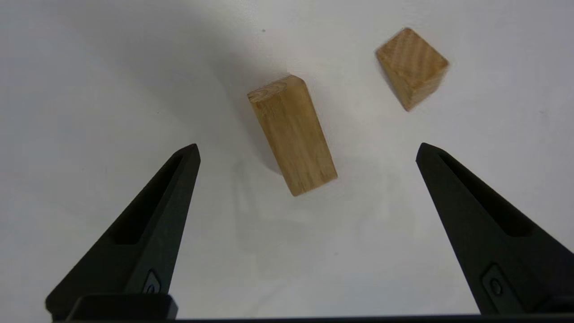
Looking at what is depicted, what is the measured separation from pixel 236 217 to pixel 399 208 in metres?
0.128

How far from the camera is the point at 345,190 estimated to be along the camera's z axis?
0.698 feet

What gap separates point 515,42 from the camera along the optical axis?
0.192 meters

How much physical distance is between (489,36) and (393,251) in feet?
0.575

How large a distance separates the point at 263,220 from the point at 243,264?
0.041 m

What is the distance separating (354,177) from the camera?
20.9 centimetres

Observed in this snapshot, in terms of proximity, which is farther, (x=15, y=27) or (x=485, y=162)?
(x=485, y=162)

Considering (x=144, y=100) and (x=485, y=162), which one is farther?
(x=485, y=162)

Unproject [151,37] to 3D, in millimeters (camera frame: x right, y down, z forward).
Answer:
(-72, -66, 148)

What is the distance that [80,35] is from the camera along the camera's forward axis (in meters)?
0.142

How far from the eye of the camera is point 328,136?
0.629ft

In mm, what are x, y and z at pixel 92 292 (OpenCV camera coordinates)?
(-43, 27, 62)

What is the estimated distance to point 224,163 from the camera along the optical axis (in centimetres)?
18.5

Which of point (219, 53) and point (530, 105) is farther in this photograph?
point (530, 105)

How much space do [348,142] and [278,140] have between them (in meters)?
0.065

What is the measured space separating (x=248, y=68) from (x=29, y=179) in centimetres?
14.1

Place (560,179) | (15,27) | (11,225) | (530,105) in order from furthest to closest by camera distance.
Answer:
1. (560,179)
2. (530,105)
3. (11,225)
4. (15,27)

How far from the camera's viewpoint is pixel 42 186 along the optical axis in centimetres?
16.7

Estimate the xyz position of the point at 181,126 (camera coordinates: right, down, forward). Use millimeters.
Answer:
(-65, -23, 170)

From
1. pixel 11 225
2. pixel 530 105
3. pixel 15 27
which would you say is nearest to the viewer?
pixel 15 27

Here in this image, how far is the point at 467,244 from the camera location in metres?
0.089

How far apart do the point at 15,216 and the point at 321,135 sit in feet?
0.616

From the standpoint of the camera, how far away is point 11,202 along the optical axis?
168 millimetres
